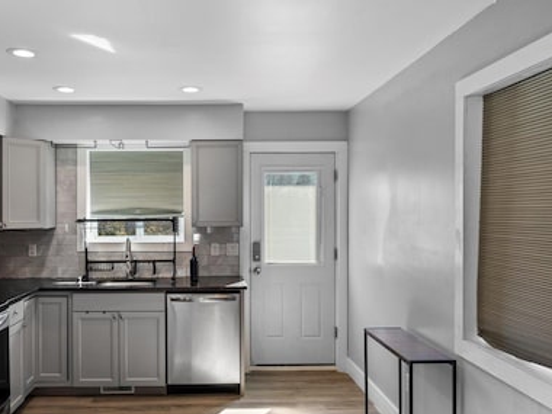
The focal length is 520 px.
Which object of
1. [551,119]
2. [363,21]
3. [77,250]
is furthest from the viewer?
[77,250]

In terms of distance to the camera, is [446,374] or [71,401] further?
[71,401]

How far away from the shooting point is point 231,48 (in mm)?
3040

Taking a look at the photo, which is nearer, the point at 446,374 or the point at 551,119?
the point at 551,119

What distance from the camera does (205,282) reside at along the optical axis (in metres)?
4.49

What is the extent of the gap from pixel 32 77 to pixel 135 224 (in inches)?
67.1

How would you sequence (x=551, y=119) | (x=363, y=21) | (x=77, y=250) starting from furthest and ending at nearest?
1. (x=77, y=250)
2. (x=363, y=21)
3. (x=551, y=119)

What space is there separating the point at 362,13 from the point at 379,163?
1727mm

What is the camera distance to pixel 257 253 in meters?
4.97

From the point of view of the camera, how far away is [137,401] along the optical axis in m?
4.05

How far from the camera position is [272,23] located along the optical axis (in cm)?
267

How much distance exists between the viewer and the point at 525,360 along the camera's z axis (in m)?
2.41

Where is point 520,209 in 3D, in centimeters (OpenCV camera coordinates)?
(108, 1, 249)

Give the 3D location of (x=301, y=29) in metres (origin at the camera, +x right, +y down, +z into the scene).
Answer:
(0.12, -0.92, 2.78)

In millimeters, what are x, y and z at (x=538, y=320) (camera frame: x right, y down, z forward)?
(1093, 480, 2351)

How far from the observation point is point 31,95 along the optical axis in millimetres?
4048

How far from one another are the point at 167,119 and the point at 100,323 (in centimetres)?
182

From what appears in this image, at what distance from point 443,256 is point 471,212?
341 mm

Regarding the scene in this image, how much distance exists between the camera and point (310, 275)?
5.06 m

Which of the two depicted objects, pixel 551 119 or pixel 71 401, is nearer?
pixel 551 119

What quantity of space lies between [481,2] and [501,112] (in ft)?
1.68

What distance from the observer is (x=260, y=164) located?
5.01 metres

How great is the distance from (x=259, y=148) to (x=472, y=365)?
112 inches
